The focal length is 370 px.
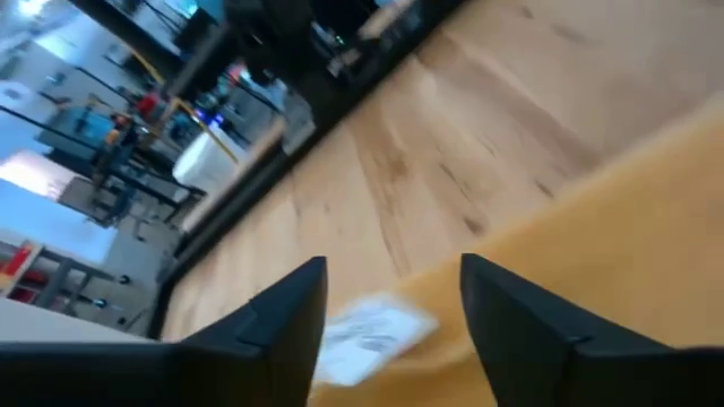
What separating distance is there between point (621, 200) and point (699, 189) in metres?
0.028

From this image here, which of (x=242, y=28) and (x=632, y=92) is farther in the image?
(x=242, y=28)

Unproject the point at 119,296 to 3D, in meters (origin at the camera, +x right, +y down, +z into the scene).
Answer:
(-2.284, 0.835, 3.372)

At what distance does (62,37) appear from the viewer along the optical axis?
362.9 cm

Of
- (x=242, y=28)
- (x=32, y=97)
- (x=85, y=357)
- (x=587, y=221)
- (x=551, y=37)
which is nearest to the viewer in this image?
(x=85, y=357)

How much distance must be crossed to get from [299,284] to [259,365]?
3.0 cm

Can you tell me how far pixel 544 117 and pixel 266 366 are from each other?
9.23 inches

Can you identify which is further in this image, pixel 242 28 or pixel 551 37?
pixel 242 28

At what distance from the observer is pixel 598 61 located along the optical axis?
0.225 metres

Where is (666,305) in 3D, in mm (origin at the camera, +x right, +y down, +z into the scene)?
(118, 39, 141)

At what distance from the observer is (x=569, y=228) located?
0.183 metres

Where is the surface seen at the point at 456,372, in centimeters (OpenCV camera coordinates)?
(4.5, 8.2, 18.1)

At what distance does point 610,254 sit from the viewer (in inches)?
6.47

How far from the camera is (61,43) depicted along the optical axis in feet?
11.870

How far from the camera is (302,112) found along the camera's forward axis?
1.517 feet

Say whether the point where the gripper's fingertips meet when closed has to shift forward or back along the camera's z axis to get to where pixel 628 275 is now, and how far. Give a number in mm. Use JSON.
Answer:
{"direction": "forward", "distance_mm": 46}

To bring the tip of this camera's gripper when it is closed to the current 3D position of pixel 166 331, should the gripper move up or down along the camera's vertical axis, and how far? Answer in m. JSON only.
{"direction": "down", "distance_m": 0.142}

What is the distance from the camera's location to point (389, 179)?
0.311m

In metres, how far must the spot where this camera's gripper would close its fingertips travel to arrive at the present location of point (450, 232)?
0.131

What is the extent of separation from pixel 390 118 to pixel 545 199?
7.84 inches

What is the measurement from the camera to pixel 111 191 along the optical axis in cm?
375.2

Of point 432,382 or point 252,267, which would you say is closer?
point 432,382

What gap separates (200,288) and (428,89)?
36.3 cm

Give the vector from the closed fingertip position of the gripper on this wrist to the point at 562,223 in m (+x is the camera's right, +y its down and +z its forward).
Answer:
(0.091, -0.011, 0.077)

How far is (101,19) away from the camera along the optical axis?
756mm

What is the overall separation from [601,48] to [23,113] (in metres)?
4.679

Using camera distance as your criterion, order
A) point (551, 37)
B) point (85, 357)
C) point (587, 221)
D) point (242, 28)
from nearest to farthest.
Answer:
point (85, 357), point (587, 221), point (551, 37), point (242, 28)
